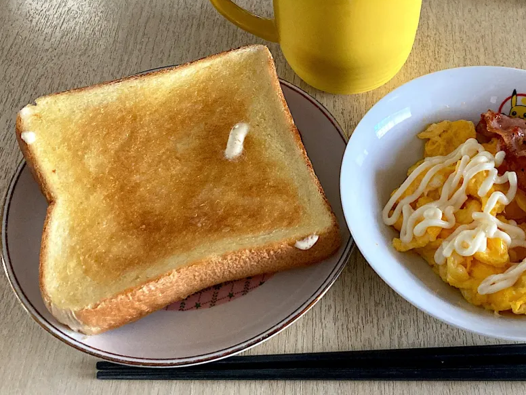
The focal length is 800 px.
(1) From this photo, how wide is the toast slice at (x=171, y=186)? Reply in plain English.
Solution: Roughly 0.121 m.
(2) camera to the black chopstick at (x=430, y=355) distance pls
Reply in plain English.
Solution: Depth: 0.319 m.
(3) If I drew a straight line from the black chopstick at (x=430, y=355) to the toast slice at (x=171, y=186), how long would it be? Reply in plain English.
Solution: roughly 0.134 m
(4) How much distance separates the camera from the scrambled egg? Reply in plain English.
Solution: The camera is 0.320 m from the scrambled egg.
